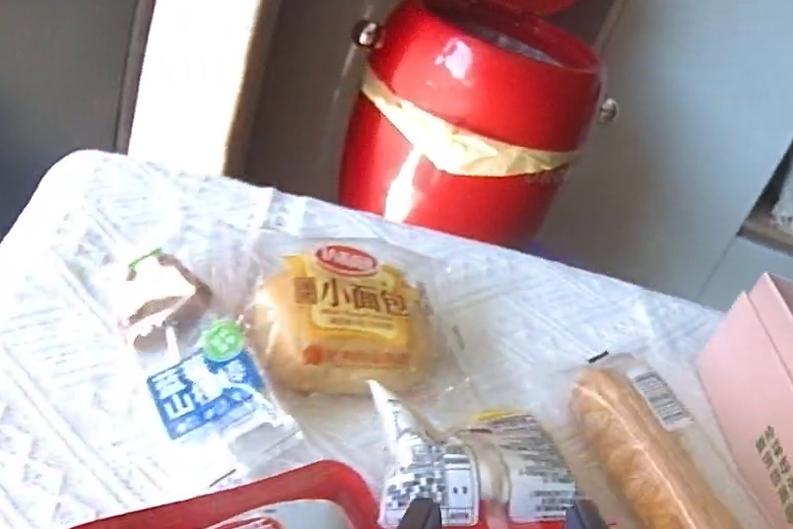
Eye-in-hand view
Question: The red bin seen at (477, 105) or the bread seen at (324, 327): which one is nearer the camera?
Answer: The bread.

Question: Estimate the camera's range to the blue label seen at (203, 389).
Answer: Around 23.0 cm.

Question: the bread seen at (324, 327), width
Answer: Around 6.8 cm.

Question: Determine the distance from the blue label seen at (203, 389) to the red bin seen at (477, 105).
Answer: Around 50.5 cm.

